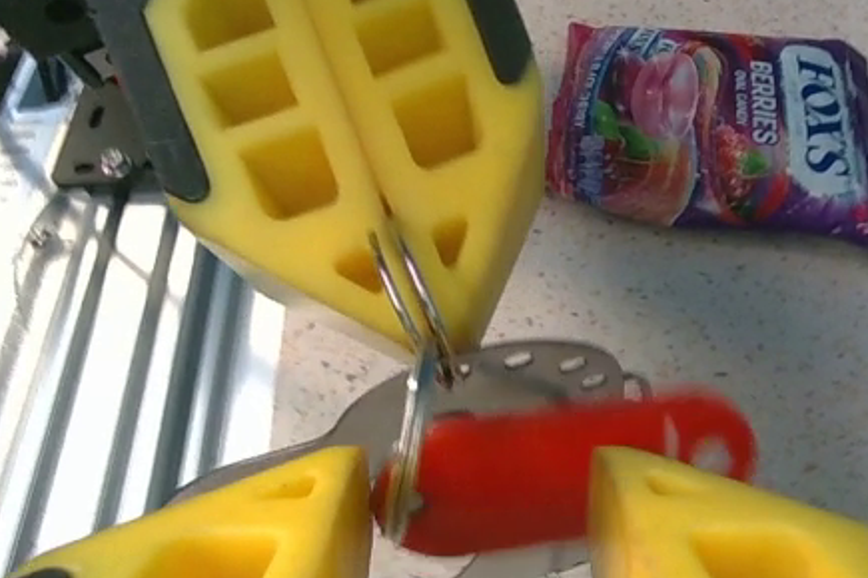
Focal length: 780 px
Q1. Setting something down next to the red tag @ [501, 483] but not between the red tag @ [501, 483] and the snack packet @ [685, 128], which side of the red tag @ [501, 483] should it go, left or right?
A1. left

Q2. If the snack packet @ [685, 128] were perfectly sharp in this shot, would any blur on the red tag @ [501, 483] come from it being behind the focus or in front of the focus?
A2. in front of the focus

Q3. Which direction, right or left, must x grow across the image so that the red tag @ [501, 483] gets a smaller x than the snack packet @ [685, 128]?
A3. right

Q4. Ranked by vertical place in the image, with rank 1 nearest the top edge, which of the snack packet @ [685, 128] or the red tag @ [501, 483] has the lower-numbered rank?
A4. the snack packet

